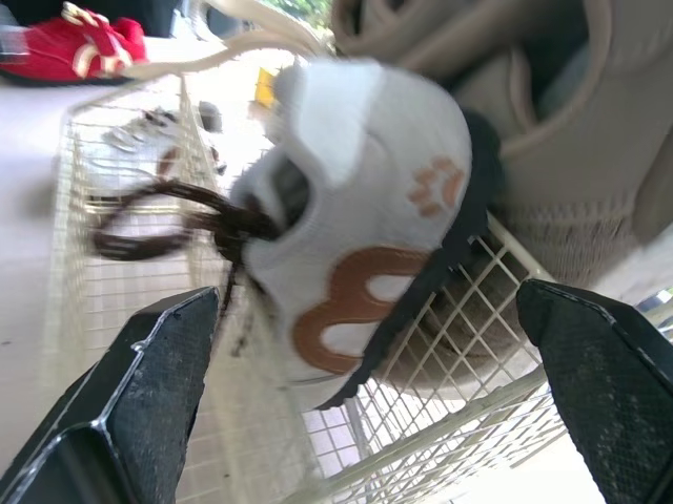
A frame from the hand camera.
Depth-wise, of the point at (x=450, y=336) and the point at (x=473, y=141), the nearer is the point at (x=473, y=141).
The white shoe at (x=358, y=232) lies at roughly 4.1 inches from the camera.
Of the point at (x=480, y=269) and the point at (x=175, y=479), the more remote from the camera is the point at (x=480, y=269).
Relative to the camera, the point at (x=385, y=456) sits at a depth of 4.3 inches.
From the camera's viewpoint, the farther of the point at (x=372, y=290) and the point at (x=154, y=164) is the point at (x=154, y=164).
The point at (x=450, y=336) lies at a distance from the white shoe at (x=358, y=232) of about 2.5 inches.
